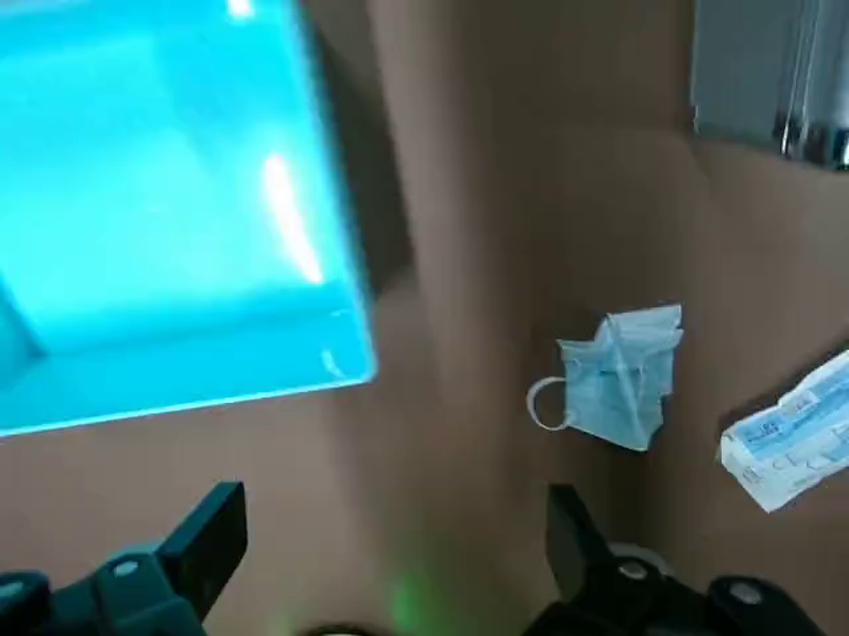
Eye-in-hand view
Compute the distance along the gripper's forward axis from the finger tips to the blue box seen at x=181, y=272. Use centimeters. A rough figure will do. 26cm forward.
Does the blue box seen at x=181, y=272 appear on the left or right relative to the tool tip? My answer: left.
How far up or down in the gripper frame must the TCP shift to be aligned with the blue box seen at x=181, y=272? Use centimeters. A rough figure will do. Move the gripper 6cm up.
